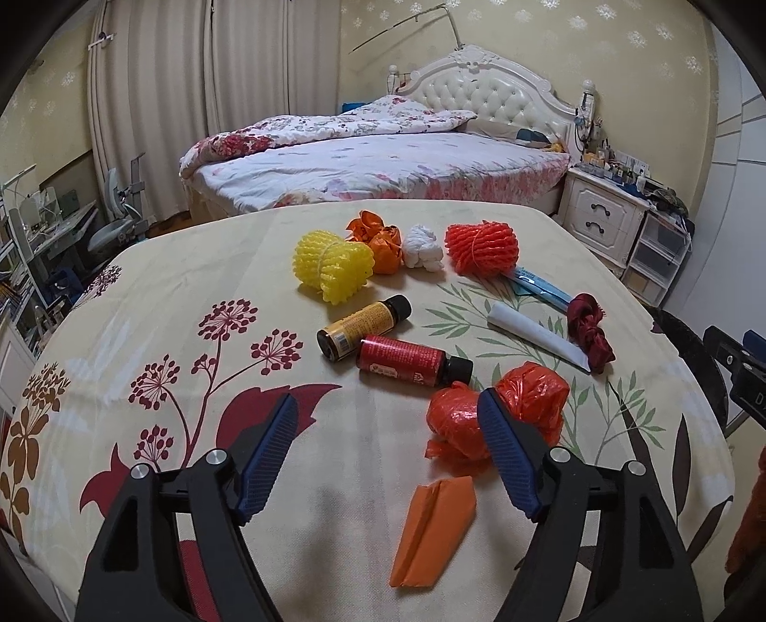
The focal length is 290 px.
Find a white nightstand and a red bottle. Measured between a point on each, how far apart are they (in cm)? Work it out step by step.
White nightstand: at (604, 216), depth ≈ 125.5 cm
Red bottle: at (416, 363), depth ≈ 17.2 cm
Difference across the image ≈ 137.1 cm
Depth difference = 125.5 − 17.2 = 108.3 cm
Total distance = √(difference across the image² + depth difference²) = √(137.1² + 108.3²) = 174.7 cm
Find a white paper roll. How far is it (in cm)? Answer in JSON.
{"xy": [506, 318], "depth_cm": 21.3}
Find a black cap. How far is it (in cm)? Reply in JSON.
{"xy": [397, 303], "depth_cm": 21.4}
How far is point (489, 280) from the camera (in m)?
0.272
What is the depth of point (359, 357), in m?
0.178
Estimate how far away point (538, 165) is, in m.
1.062
